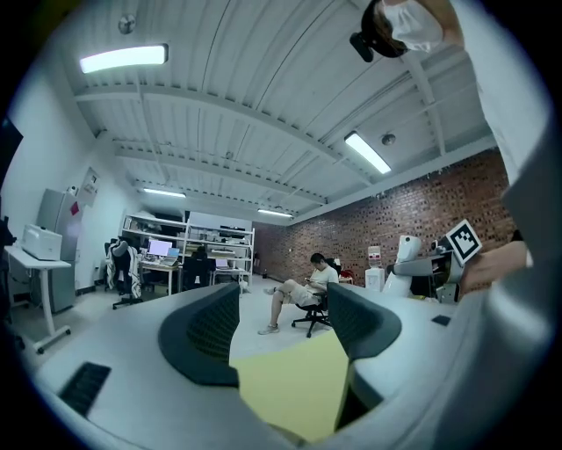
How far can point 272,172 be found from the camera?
284.0 cm

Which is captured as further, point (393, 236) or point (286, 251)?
point (286, 251)

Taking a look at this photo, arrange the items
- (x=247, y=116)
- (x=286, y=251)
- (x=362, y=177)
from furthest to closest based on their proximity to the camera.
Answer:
1. (x=286, y=251)
2. (x=362, y=177)
3. (x=247, y=116)

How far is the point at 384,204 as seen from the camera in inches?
99.42

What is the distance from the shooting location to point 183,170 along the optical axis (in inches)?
101.45

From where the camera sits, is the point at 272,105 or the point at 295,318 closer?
the point at 272,105

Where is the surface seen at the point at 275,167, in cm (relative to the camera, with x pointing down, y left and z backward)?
(-114.4, 18.3, -266.8)

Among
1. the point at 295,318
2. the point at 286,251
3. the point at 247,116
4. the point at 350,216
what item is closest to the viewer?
the point at 247,116

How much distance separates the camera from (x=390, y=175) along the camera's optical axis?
2.46 metres

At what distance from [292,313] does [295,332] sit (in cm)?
71.6

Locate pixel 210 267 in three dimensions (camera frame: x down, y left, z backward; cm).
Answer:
(100.0, 160.7, -259.9)

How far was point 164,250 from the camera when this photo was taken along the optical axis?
253.1 centimetres

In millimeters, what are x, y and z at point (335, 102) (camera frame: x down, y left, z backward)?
(-1523, -648, -1288)

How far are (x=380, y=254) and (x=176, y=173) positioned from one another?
16.718 ft

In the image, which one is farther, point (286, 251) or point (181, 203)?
point (286, 251)

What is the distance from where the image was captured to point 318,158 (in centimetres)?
235.9

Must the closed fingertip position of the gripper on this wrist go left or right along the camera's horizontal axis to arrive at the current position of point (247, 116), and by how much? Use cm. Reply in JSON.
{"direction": "left", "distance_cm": 46.6}

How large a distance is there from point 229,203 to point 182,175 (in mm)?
1654

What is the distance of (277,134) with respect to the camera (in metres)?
1.64

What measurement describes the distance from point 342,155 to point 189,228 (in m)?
4.43

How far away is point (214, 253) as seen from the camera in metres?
3.39

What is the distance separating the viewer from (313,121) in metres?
1.62

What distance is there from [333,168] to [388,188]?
1.34 meters

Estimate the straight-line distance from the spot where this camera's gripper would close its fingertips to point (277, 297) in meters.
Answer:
1.95

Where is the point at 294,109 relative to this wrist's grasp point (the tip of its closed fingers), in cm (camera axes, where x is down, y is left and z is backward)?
(-154.4, -13.2, -133.8)

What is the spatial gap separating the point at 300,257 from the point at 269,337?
330.0cm

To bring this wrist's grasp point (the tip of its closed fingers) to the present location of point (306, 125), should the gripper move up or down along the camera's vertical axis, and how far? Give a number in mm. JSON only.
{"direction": "up", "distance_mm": 1474}
